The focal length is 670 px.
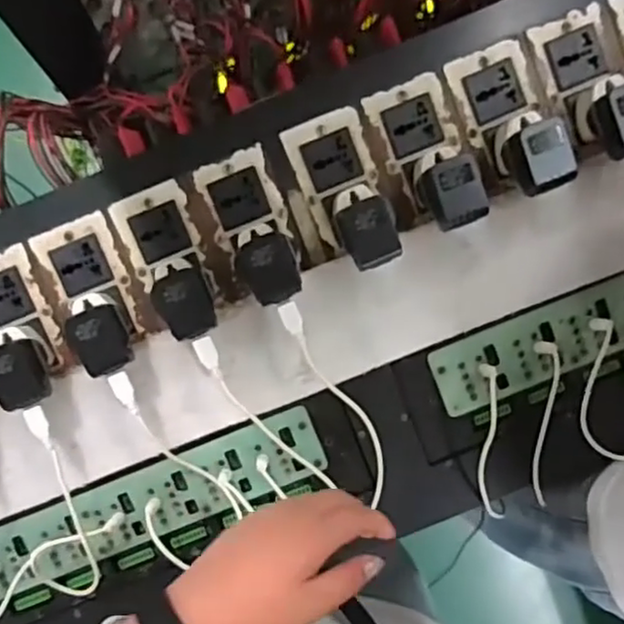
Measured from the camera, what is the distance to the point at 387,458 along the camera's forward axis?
1.852 feet

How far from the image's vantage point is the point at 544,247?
57.0 centimetres

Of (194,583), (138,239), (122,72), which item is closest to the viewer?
(194,583)

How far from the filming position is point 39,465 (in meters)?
0.550

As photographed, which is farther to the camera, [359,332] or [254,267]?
[359,332]

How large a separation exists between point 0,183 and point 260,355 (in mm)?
271

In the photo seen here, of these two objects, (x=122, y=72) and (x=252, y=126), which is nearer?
(x=252, y=126)

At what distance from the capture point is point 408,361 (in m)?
0.573

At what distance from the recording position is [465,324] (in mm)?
565

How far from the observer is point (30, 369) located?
0.504 meters

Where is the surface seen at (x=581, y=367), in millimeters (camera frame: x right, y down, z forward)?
(230, 50, 578)

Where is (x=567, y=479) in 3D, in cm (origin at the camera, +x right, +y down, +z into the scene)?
(23.4, 15.5, 60.4)

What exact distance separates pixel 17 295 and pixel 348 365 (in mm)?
278

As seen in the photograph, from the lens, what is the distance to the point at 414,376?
57.3 cm

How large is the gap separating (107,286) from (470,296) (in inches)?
11.74

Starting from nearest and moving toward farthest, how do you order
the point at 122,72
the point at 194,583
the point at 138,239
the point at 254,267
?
the point at 194,583 < the point at 254,267 < the point at 138,239 < the point at 122,72

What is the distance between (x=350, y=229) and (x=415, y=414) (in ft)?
0.562

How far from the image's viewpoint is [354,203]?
52.3 cm

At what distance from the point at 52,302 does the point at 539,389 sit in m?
0.416

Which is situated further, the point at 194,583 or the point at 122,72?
the point at 122,72

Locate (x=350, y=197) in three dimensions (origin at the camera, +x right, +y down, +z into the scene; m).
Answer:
(0.029, -0.085, 0.534)

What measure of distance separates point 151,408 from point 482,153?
1.123 feet

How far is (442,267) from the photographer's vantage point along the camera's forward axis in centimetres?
56.6
